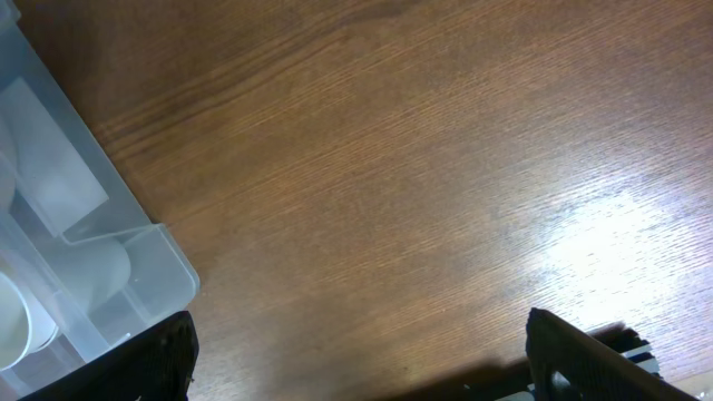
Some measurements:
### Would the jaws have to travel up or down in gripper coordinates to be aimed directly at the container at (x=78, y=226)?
down

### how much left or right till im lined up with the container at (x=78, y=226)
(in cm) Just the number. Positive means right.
-25.3

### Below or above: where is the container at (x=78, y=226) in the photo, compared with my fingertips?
above

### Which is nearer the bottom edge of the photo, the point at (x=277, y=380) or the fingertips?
the point at (x=277, y=380)

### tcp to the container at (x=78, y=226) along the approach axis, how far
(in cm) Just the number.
21.5

